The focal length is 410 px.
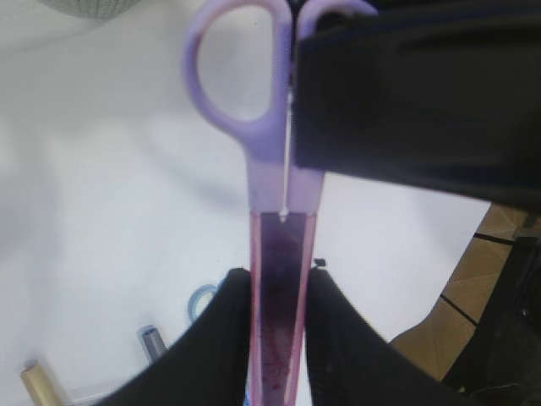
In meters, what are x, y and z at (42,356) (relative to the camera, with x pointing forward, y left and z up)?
(0.278, 0.151, -0.111)

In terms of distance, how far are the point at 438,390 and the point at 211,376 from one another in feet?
0.118

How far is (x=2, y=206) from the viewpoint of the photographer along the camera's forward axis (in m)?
0.277

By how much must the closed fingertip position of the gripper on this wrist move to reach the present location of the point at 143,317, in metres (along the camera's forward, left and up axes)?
(0.184, 0.095, -0.062)

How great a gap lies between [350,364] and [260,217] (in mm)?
46

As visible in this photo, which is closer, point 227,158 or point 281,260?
point 281,260

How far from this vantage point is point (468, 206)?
44.3 cm

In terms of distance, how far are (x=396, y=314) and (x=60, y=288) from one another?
288 mm

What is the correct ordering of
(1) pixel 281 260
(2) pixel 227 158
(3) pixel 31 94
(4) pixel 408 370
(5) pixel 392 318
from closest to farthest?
1. (4) pixel 408 370
2. (1) pixel 281 260
3. (3) pixel 31 94
4. (2) pixel 227 158
5. (5) pixel 392 318

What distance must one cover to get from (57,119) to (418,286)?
13.64 inches

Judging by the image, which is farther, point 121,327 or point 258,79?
point 258,79

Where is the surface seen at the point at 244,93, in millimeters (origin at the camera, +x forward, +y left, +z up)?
(353, 22, 81)

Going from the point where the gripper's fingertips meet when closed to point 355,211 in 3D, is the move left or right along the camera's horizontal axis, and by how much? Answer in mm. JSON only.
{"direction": "right", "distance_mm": 76}

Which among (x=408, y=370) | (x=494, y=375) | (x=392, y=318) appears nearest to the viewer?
(x=408, y=370)

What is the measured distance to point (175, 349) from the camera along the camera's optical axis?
0.259 ft

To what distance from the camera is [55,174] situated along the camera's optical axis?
0.291 metres

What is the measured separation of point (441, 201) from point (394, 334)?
0.465 feet

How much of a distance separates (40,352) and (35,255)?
6.4 cm

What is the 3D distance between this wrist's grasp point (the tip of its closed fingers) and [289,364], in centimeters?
1.9

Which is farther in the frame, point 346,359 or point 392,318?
point 392,318

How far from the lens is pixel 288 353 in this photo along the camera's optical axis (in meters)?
0.120

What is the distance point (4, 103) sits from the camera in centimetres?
28.3

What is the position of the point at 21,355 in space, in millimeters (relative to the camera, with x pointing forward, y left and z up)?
(273, 163, -108)

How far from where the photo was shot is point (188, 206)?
32.5 centimetres

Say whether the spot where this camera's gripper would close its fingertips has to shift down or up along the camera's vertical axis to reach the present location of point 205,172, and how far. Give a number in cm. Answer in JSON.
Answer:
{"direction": "up", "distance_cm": 4.5}

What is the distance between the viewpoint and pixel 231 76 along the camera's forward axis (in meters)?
0.350

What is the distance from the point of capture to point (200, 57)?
1.118 ft
